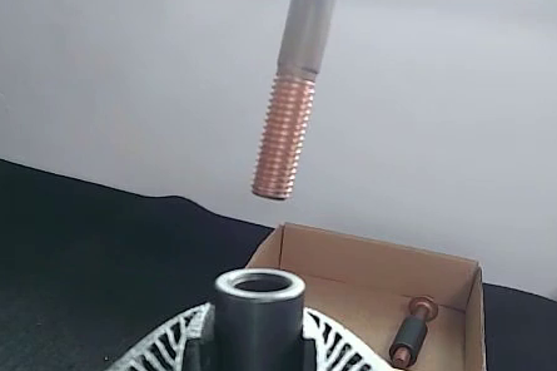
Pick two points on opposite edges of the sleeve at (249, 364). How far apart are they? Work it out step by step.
Real size: about 1.7 cm
Opposite edges: (217, 364), (301, 364)
Size in the image = 301 - 217 = 84 px
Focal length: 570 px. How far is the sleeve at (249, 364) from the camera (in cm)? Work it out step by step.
Distance = focal length * real size / size in the image = 570 * 1.7 / 84 = 11.5 cm
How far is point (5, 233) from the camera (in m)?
0.493
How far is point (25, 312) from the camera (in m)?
0.391
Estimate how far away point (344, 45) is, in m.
0.444
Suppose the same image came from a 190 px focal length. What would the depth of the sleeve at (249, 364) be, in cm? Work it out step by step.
Distance = focal length * real size / size in the image = 190 * 1.7 / 84 = 3.8 cm
